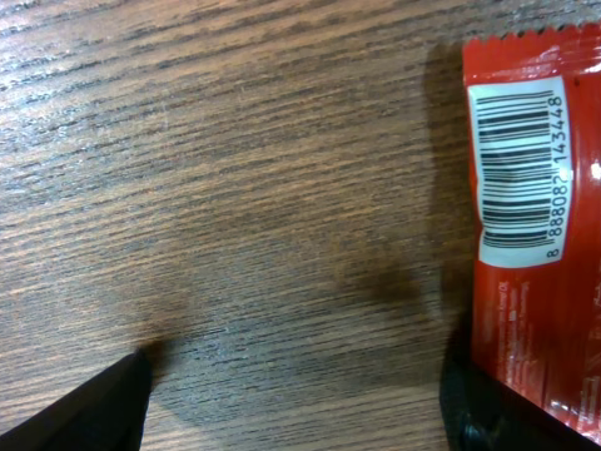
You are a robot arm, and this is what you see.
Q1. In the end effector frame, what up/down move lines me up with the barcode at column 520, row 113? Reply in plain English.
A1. Go 60 millimetres up.

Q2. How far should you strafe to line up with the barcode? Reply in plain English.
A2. Just about 38 millimetres right.

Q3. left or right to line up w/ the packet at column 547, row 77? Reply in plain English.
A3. Right.

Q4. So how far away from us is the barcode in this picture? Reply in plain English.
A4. Maybe 67 millimetres.

